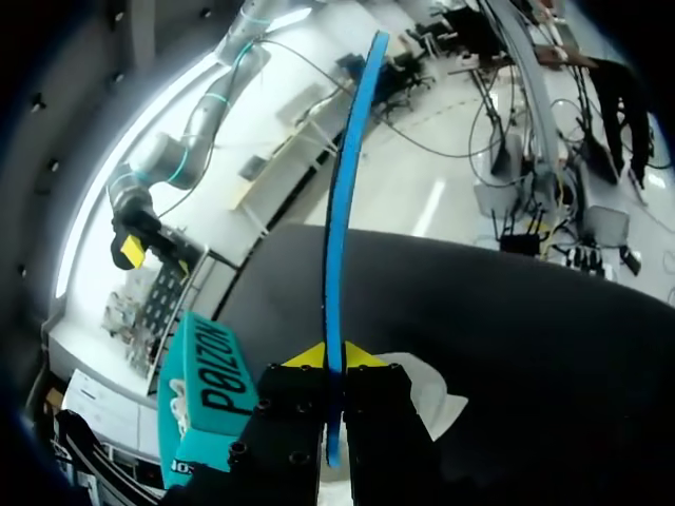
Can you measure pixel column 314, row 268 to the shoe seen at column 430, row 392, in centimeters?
About 36.6 centimeters.
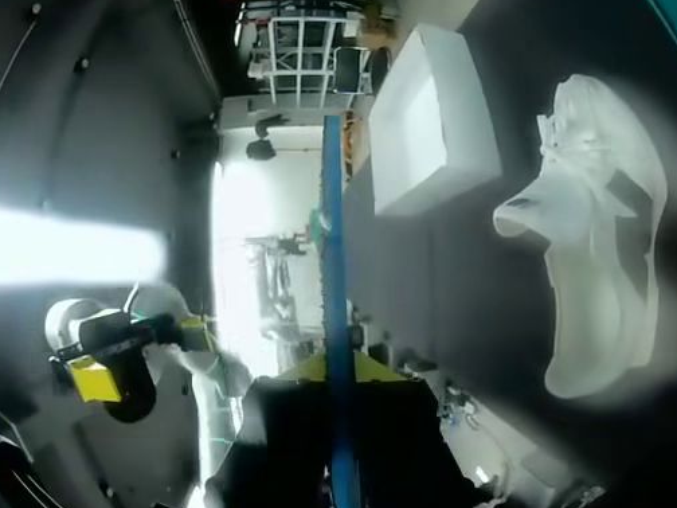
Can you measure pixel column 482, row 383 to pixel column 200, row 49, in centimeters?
About 484.3 centimeters.
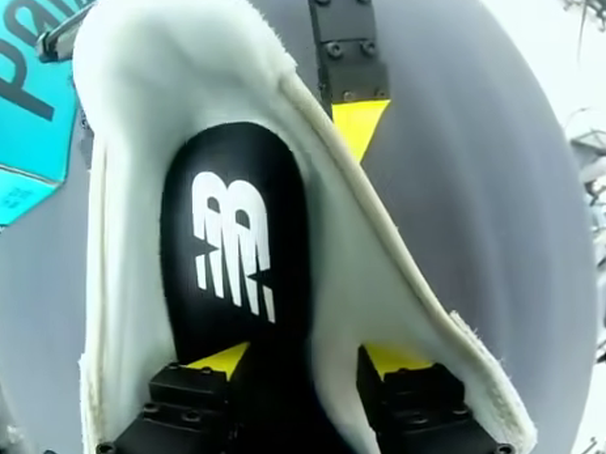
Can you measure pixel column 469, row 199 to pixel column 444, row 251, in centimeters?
About 3.5 centimeters.
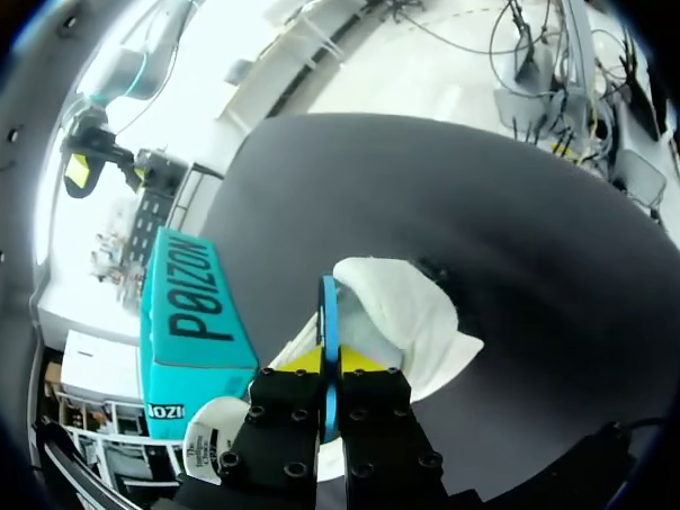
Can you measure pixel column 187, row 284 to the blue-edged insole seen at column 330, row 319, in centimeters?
About 36.4 centimeters.
